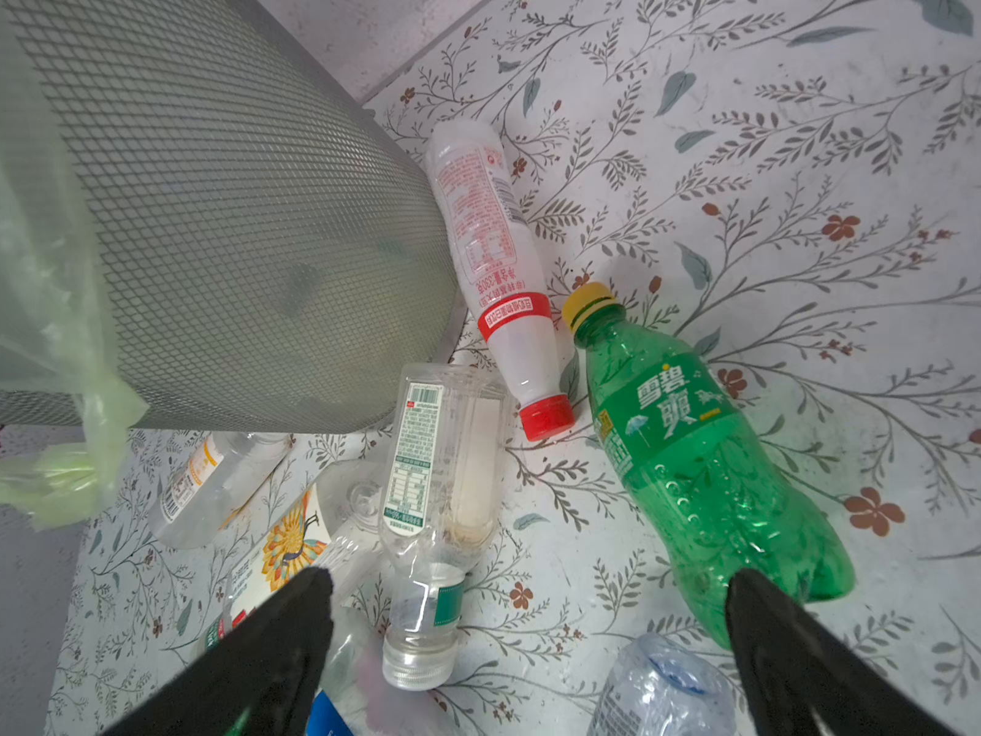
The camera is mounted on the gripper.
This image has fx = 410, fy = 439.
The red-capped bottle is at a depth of 242 mm.
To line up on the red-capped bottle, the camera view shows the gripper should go up.
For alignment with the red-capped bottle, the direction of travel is left.
